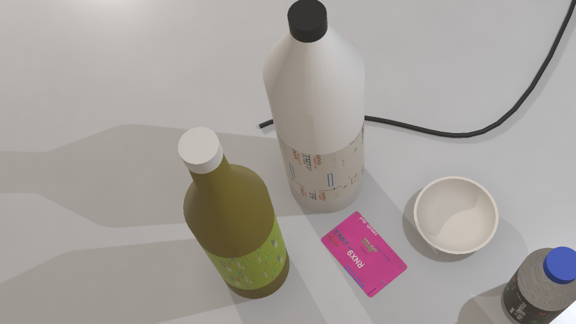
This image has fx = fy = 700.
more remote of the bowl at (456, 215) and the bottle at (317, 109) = bowl
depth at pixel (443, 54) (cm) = 86.5
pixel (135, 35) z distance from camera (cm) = 92.3
